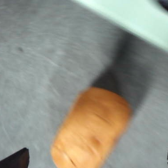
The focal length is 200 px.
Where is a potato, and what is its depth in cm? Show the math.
Pixel: (90, 132)
Endpoints: (65, 119), (112, 148)
Size in pixels = √((112 − 65)² + (148 − 119)²) = 55 px
True size ≈ 4.5 cm
Distance = focal length × true size ÷ size in pixels = 200 × 4.5 ÷ 55 = 16.4 cm
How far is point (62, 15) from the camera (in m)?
0.178
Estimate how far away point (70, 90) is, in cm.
19.8
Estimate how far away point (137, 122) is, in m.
0.197
